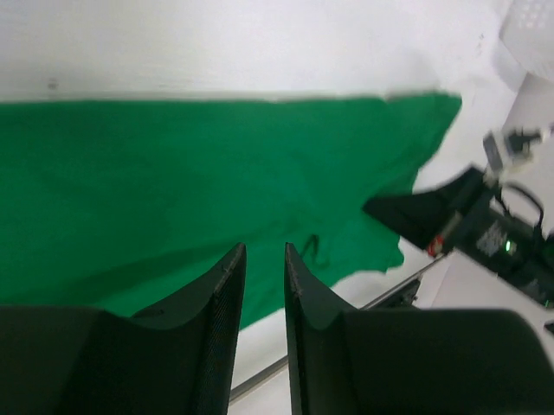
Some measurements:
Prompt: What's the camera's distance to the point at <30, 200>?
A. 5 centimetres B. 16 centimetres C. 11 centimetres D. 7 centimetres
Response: B.

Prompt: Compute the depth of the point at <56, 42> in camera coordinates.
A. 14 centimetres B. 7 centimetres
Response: A.

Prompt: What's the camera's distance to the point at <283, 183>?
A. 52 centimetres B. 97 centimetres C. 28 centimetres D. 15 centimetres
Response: C.

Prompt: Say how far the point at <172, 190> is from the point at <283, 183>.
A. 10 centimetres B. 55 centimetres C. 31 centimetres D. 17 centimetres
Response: A.

